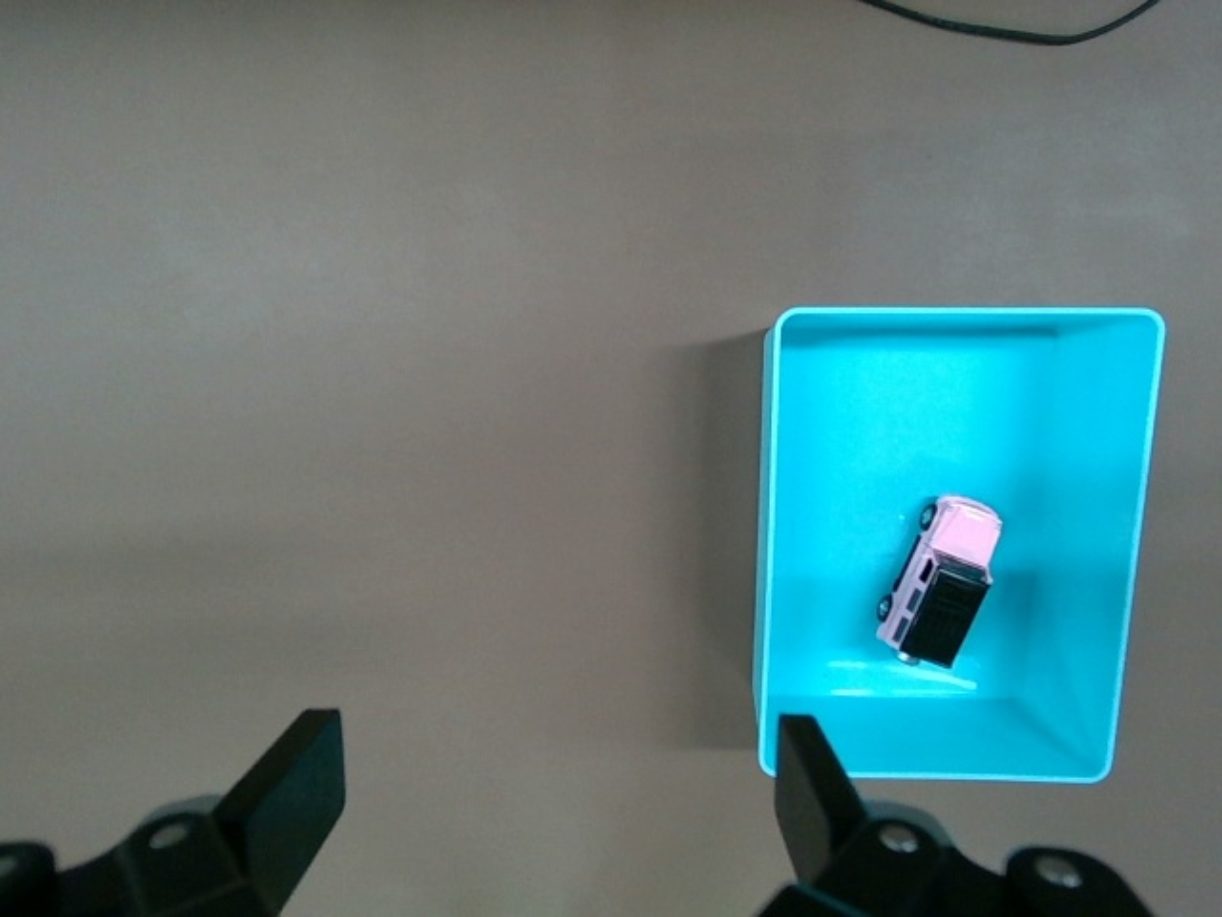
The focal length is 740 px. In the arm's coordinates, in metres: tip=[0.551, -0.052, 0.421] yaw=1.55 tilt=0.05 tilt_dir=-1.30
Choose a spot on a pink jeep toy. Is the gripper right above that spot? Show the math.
Pink jeep toy: at (927, 612)
Where the gripper would land: (625, 467)
Offset right in the picture ≈ 0.219 m
Offset up in the picture ≈ -0.100 m
Picture right, in the arm's axes = (cos(yaw), sin(yaw)) = (cos(1.55), sin(1.55)) = (0.021, 1.000)
Picture up, in the arm's axes = (-sin(yaw), cos(yaw)) = (-1.000, 0.021)
Move = offset right * picture right + offset up * picture up = 0.219 * (0.021, 1.000) + (-0.100) * (-1.000, 0.021) = (0.105, 0.217) m
New position = tip + move = (0.551, -0.052) + (0.105, 0.217) = (0.656, 0.165) m
Distance to move = sqrt(0.105^2 + 0.217^2) = 0.241 m
Lined up (within 0.02 m)? 0.241 >= 0.02, so no
